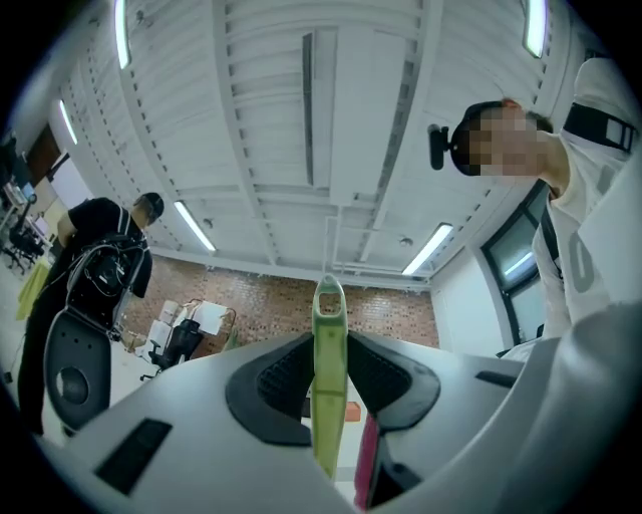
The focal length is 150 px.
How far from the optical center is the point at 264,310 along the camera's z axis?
2.589 meters

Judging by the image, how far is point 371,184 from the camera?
1.414 metres

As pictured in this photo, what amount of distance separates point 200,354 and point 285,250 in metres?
2.579

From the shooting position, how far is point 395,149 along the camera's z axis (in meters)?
1.303

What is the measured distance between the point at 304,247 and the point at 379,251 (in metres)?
1.424

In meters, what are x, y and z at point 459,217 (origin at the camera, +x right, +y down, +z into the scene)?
(2.066, -0.617, 1.868)

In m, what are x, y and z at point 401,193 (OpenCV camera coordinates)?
(0.975, -0.829, 1.769)

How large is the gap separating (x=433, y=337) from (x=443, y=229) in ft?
7.005

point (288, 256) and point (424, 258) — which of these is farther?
point (288, 256)

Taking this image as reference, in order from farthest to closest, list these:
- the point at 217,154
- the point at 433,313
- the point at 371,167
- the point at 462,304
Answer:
the point at 433,313, the point at 462,304, the point at 217,154, the point at 371,167

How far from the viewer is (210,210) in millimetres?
2296

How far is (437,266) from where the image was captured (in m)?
2.646

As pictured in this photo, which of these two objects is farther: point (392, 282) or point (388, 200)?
point (392, 282)

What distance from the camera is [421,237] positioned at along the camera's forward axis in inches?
91.52

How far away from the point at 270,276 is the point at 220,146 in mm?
2416

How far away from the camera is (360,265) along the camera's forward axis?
8.903ft

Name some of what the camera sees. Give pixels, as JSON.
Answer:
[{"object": "toilet brush", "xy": [329, 367]}]

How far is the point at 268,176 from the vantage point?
1.777 m
